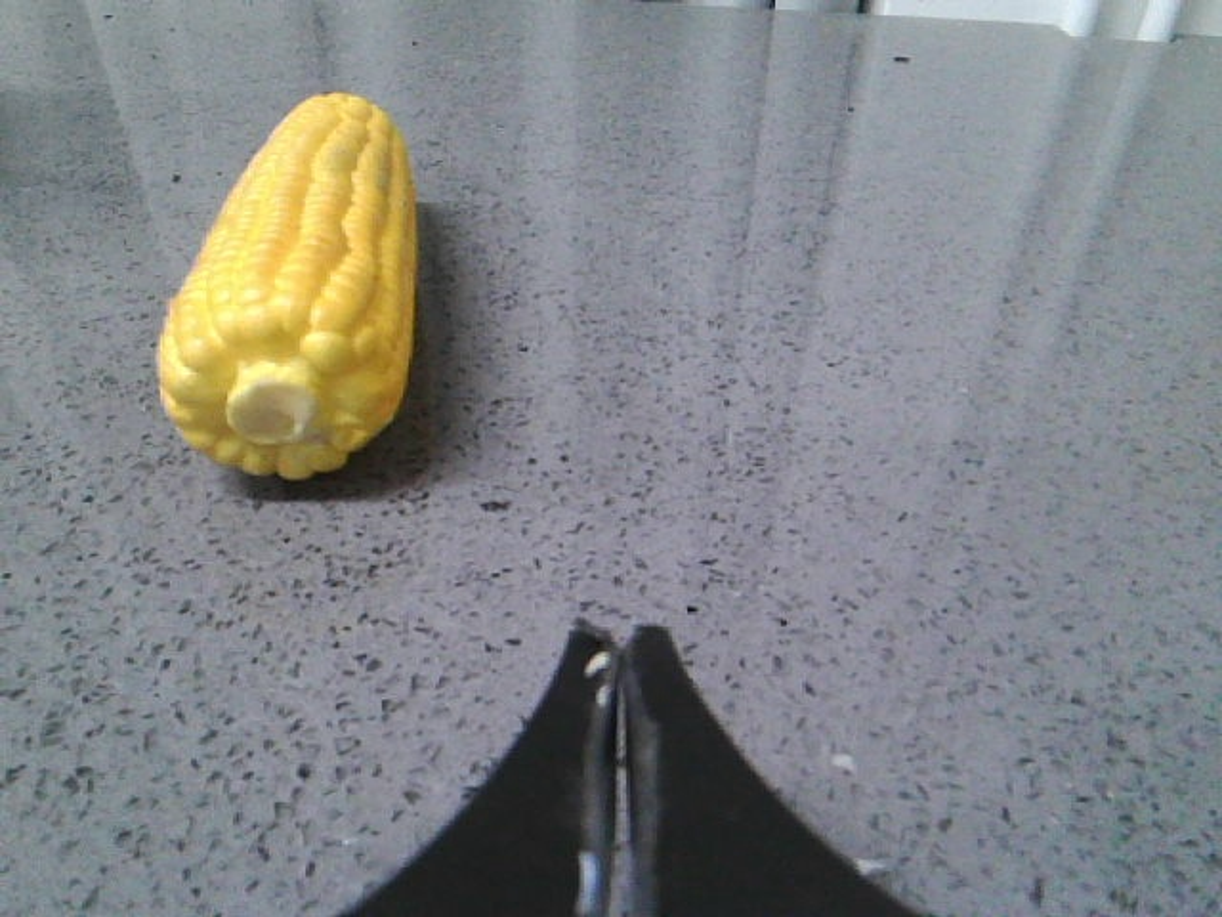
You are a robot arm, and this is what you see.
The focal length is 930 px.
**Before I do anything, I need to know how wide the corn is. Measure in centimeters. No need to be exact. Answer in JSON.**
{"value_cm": 5}

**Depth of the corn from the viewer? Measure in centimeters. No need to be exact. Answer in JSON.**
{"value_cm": 19}

